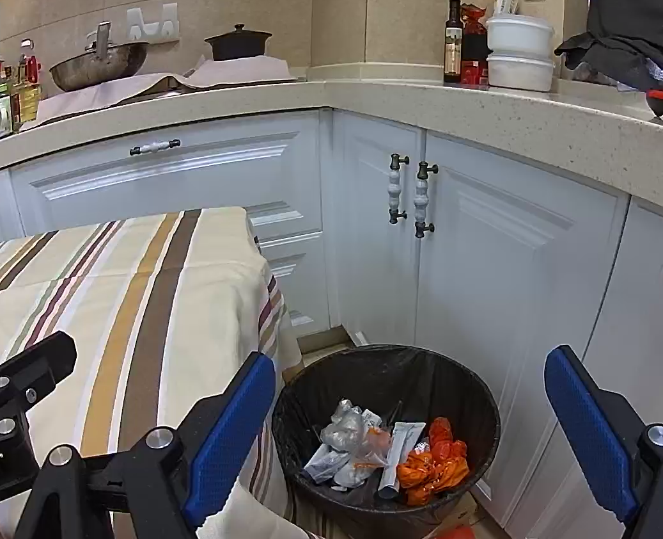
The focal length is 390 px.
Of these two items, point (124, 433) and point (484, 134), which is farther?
point (484, 134)

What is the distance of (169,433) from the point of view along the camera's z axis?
0.262 ft

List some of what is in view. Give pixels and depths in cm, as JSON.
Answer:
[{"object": "wrappers", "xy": [383, 454], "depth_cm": 46.8}, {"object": "trash bin", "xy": [302, 417], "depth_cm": 50.2}]

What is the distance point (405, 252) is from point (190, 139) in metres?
0.528

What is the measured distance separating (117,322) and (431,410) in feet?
1.404

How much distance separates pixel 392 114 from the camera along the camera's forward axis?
0.577m

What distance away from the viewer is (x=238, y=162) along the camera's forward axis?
0.863 meters

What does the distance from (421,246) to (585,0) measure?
88.5 centimetres

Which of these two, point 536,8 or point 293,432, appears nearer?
point 293,432

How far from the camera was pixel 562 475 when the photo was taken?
15.87 inches

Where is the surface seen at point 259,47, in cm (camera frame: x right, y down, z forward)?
(-23.2, -62.6, 99.0)

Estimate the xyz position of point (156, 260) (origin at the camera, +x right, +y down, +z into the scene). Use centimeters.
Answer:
(-21.6, -0.9, 44.9)

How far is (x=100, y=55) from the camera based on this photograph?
753mm

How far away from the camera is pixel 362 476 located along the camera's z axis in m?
0.469

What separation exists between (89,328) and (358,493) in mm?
358

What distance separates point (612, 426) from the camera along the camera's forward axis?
0.220 ft

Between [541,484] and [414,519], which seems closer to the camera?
[414,519]

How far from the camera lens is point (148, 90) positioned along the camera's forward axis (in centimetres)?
75.5
